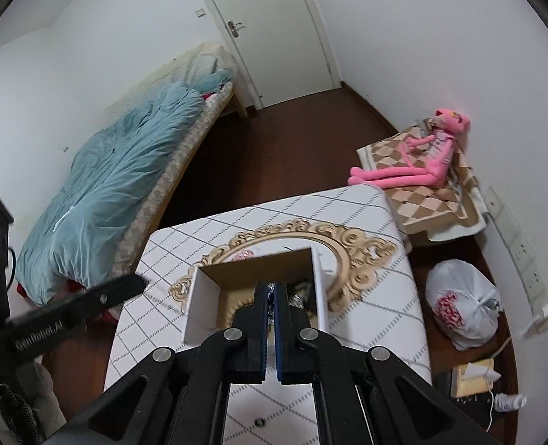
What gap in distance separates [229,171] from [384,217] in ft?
4.342

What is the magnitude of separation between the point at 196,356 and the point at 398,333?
266mm

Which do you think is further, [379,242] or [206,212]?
[206,212]

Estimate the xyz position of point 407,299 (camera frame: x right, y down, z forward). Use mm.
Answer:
(181, 102, 258)

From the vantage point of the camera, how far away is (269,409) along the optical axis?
0.221 meters

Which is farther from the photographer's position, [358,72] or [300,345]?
[358,72]

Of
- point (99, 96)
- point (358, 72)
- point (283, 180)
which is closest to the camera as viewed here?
point (283, 180)

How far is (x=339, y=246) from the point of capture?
0.354 meters

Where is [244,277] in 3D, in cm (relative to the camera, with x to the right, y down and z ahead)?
(-4.6, 8.4, 34.1)

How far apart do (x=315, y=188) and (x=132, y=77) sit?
2.339m

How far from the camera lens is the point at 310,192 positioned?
1.138 m

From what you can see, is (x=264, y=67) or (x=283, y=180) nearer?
(x=283, y=180)

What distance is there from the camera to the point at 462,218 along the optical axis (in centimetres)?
52.4

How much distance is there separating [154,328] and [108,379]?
182mm

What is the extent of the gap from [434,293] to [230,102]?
233.4 cm

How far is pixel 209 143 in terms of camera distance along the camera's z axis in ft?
6.772

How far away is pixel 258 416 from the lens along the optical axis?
216mm

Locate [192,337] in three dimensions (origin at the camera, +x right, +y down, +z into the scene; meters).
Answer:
(-0.110, 0.154, 0.268)

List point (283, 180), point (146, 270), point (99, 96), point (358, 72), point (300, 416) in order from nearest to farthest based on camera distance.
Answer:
point (300, 416)
point (146, 270)
point (283, 180)
point (358, 72)
point (99, 96)

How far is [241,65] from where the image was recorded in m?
1.881

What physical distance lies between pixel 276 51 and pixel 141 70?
56.49 inches

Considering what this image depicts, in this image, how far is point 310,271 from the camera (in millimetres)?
320

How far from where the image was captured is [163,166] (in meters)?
0.838
